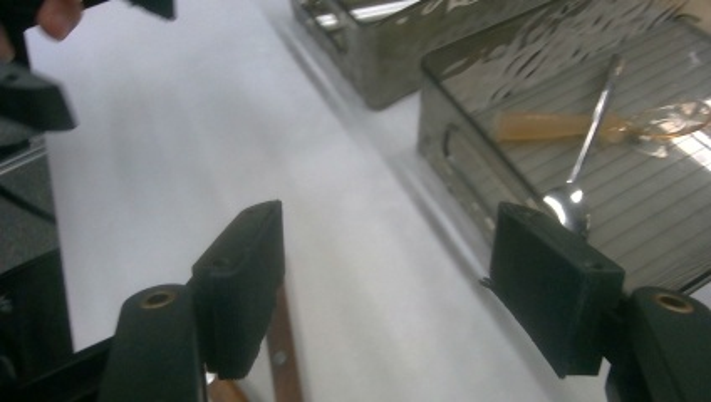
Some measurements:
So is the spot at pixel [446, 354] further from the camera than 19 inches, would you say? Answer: no
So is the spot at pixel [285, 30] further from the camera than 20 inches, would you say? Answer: no
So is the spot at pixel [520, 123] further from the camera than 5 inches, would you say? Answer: yes
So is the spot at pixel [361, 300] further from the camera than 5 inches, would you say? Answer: yes
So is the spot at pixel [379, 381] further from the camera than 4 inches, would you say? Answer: yes
